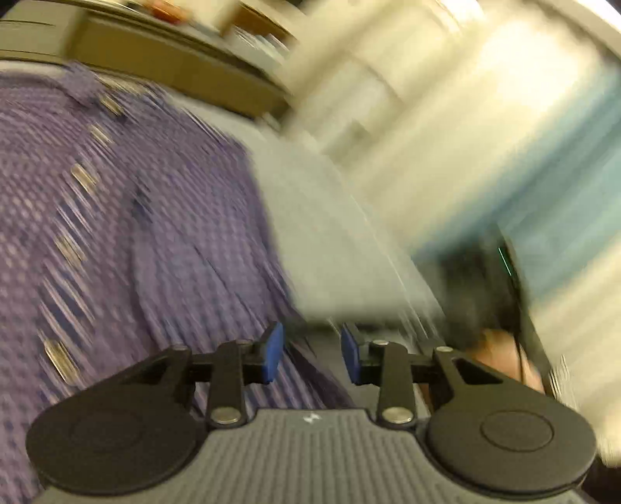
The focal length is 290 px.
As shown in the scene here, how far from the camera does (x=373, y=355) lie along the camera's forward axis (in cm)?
9.8

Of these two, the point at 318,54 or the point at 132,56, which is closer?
the point at 132,56

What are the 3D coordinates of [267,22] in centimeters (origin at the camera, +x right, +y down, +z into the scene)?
(-24.7, -131.6, 116.4)

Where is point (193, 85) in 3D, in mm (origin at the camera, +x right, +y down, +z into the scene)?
(-543, -805, 1057)

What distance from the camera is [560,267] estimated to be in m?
1.214

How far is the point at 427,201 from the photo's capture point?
163.6 centimetres

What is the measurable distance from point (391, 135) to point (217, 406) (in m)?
1.918

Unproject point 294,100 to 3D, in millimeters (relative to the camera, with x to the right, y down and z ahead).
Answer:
(-126, -1094, 1736)

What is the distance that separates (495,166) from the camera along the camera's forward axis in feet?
4.497

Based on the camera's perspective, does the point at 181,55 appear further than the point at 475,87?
No

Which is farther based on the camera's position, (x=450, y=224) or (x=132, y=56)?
(x=450, y=224)

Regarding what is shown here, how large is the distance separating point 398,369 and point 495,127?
1.827m

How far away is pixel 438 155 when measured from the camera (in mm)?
1554

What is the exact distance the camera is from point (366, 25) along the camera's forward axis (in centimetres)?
144.0

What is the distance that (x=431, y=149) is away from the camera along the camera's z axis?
156.9 cm

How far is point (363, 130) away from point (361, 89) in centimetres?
32.9

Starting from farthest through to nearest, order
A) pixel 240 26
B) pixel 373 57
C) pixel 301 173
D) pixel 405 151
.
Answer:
1. pixel 405 151
2. pixel 373 57
3. pixel 240 26
4. pixel 301 173

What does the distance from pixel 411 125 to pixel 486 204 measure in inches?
26.63

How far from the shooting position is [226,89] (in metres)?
1.163

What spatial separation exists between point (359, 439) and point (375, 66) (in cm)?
182.9

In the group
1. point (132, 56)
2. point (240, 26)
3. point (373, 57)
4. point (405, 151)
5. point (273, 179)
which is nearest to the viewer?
point (273, 179)

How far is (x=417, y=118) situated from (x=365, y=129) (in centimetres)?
36.5

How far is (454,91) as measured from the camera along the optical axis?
1.414 metres
